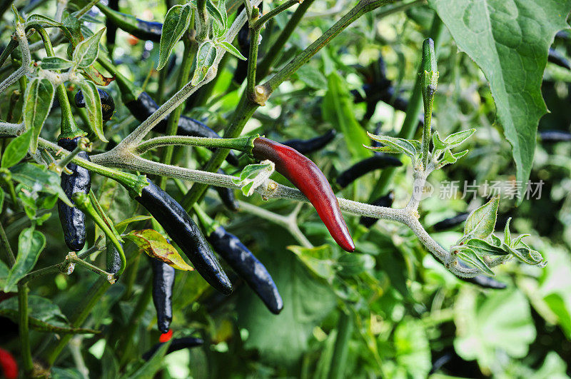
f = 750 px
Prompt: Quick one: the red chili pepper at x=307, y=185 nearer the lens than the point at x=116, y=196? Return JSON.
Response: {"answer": true}

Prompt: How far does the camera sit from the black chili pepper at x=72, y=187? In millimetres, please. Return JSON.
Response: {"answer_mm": 361}

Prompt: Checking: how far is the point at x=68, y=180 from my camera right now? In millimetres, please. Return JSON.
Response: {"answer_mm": 363}

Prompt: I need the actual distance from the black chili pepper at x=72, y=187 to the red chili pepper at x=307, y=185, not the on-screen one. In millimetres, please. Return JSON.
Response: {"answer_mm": 116}

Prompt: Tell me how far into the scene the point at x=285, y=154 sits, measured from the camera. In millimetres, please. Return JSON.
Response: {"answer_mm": 382}

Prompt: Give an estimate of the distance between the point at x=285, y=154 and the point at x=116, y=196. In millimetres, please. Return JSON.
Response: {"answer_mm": 137}

